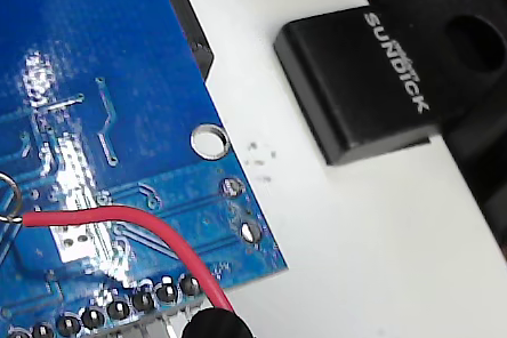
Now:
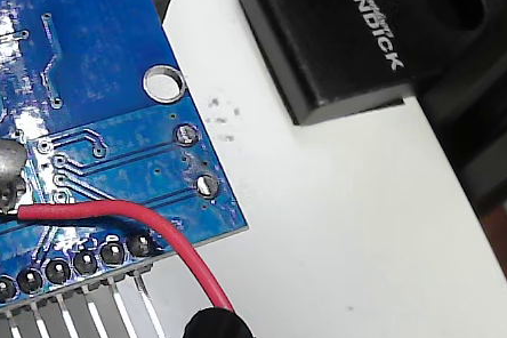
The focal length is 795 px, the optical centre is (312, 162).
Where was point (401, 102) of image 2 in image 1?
[427, 141]
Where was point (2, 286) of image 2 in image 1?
[68, 323]
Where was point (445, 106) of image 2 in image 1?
[470, 144]
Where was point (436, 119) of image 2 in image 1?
[462, 156]
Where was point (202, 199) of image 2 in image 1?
[246, 244]
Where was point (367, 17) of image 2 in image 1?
[394, 62]
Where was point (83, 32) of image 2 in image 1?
[135, 94]
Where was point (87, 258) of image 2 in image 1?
[144, 299]
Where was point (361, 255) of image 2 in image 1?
[390, 285]
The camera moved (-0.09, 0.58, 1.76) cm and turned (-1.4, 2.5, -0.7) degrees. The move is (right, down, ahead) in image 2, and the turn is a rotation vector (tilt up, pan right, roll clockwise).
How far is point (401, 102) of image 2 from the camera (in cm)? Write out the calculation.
In image 1: (427, 141)
Lens distortion: small
With the camera's turn undone = (427, 141) rotated by (1.4, -2.5, 0.7) degrees = (392, 123)
Disparity in y = 123 − 102 = 21 px
Pixels from centre = 123 − 162 = -39 px
Depth = (focal length × move down − pixels from centre × move ahead) / disparity = (795 × 0.58 − (-39) × 1.76) / 21 = (461.1 − (-68.64)) / 21 = 529.74 / 21 = 25.2 cm
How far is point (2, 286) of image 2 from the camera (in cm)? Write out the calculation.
In image 1: (68, 323)
Lens distortion: too large to triangulate
Depth by eye ≈ 11.6 cm
